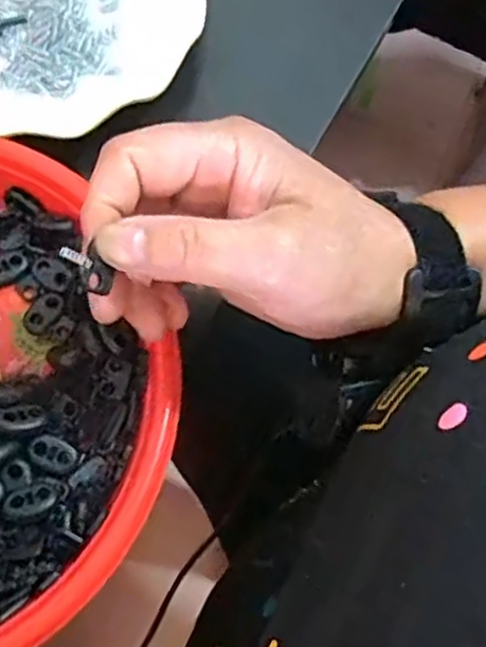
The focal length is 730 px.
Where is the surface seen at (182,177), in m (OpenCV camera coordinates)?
(-0.021, -0.050, 0.250)

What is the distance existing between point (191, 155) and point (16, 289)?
0.126 m

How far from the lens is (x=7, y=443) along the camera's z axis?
0.287 metres

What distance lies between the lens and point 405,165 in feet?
4.420

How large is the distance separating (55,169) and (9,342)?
0.083 m

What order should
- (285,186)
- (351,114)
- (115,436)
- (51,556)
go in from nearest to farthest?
(285,186) → (51,556) → (115,436) → (351,114)

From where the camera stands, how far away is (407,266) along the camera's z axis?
0.881 feet

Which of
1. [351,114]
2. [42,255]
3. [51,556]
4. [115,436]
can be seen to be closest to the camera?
[51,556]

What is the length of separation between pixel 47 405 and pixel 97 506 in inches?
1.87

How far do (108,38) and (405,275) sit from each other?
0.728 feet

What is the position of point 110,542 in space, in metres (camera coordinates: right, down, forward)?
(-0.051, 0.084, 0.276)

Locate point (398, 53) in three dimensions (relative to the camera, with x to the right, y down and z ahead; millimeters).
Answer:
(263, -462, 1270)

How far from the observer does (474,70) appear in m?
1.275

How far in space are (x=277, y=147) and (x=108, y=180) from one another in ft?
0.195

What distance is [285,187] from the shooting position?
24.6 cm

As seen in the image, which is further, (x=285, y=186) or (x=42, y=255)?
(x=42, y=255)

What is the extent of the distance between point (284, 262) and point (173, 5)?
214mm

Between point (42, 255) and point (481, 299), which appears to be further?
point (42, 255)

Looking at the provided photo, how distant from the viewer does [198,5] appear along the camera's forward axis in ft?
1.254

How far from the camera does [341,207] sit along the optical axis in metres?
0.254

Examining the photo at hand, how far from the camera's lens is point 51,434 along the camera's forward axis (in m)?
0.297

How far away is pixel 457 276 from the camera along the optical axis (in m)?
0.276

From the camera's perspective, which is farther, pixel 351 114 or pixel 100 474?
pixel 351 114
